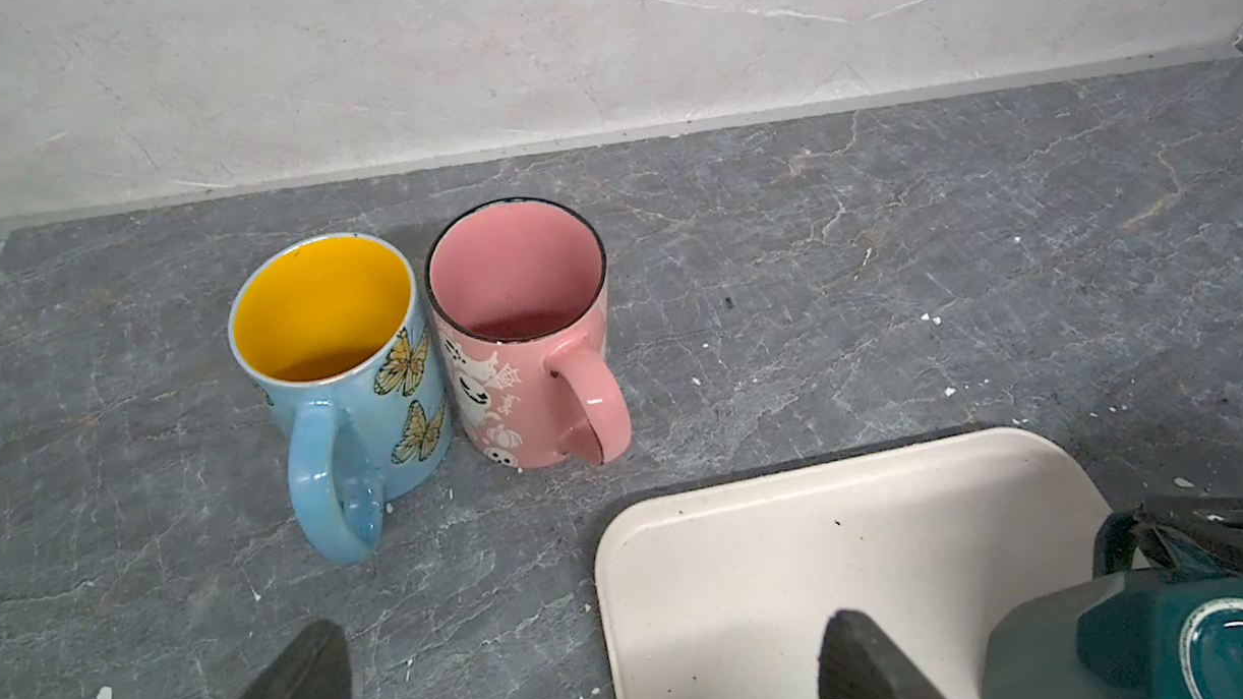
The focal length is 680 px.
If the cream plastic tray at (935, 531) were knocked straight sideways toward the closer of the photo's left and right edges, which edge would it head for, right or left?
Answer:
right
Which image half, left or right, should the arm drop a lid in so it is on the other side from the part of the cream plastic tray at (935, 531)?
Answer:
left
